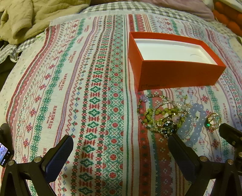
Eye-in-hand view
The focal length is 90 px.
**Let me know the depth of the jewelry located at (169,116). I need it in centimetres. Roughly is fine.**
16 cm

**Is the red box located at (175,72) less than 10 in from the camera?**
Yes

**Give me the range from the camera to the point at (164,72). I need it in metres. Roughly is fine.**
0.16 m

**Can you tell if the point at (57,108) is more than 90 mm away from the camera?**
Yes

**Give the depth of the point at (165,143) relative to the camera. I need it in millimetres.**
144 mm

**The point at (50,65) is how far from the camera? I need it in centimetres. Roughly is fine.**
25 cm

